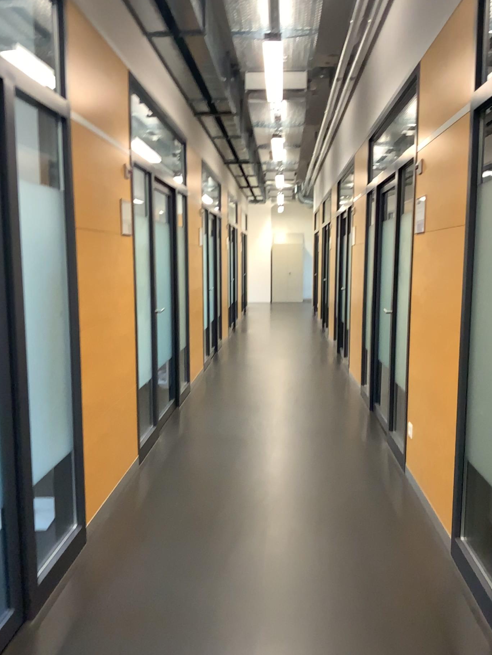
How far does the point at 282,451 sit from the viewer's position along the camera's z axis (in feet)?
14.0

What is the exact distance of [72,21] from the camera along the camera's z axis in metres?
2.65

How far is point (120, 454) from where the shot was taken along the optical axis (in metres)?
3.64

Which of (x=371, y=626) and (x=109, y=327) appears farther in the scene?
(x=109, y=327)

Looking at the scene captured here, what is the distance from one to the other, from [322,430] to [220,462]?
1.10m

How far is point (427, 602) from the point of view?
7.84ft

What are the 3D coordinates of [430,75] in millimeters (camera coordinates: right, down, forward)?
(1008, -1383, 3153)

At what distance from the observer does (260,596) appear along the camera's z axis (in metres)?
2.43

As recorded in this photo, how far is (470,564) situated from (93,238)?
2.39m

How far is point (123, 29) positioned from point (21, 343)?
2222mm

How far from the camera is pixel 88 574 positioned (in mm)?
2622

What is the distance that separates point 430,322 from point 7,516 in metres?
2.25

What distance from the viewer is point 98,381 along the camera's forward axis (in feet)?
10.4

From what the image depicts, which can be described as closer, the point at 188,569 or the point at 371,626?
the point at 371,626

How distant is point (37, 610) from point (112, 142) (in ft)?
8.07

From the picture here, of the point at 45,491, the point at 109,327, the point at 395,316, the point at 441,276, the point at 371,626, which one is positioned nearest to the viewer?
the point at 371,626

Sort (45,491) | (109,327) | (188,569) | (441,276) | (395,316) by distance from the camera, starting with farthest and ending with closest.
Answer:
(395,316) → (109,327) → (441,276) → (188,569) → (45,491)

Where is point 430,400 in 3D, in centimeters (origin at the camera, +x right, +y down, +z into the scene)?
(100, 40, 313)

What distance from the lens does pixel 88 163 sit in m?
2.94

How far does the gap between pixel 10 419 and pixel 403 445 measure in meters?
2.62

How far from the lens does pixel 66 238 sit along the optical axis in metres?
2.69

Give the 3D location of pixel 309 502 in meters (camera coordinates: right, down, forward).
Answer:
(0.37, 1.03, 3.37)

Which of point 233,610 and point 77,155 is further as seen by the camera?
point 77,155
